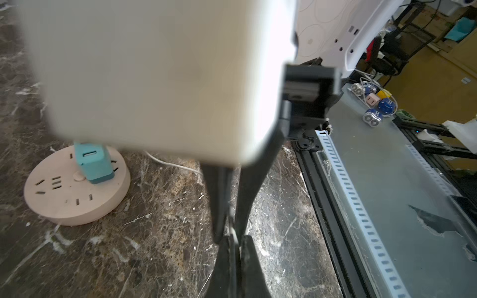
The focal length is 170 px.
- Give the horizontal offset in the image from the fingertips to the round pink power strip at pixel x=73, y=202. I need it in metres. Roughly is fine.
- The lateral move that lines the hand up with the round pink power strip at pixel x=73, y=202 is 0.19 metres left.
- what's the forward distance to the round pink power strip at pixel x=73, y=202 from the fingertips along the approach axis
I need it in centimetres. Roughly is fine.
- Along the tool axis, the round pink power strip at pixel x=73, y=202 sits beyond the tool tip by 9 centimetres.
